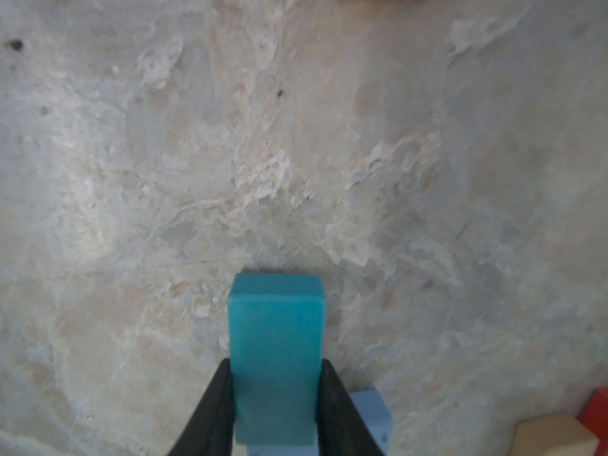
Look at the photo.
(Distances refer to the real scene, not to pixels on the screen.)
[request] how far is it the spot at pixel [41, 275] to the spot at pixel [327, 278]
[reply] ~9.7 cm
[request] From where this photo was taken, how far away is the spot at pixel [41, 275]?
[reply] ~7.5 cm
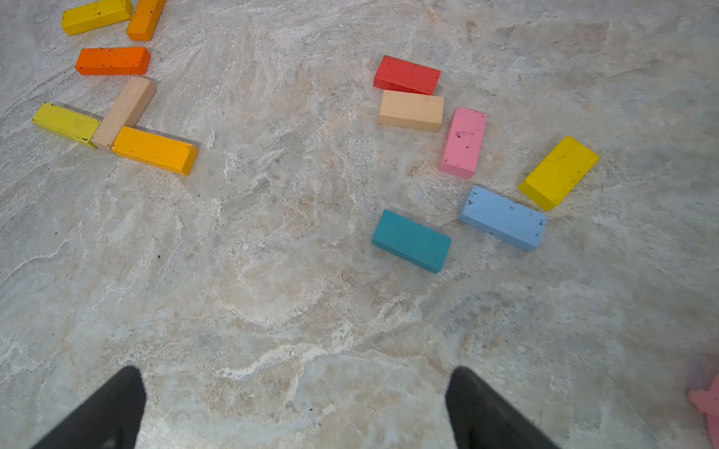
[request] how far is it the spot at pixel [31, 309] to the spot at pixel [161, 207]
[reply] ~15.1 cm
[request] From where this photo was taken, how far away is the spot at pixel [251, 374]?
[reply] ~26.6 cm
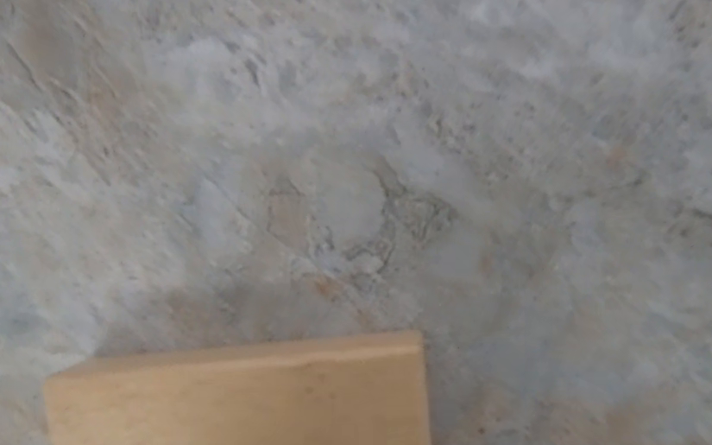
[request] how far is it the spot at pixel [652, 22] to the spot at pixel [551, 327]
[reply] ~4.9 cm
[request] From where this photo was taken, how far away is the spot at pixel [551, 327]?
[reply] ~9.6 cm
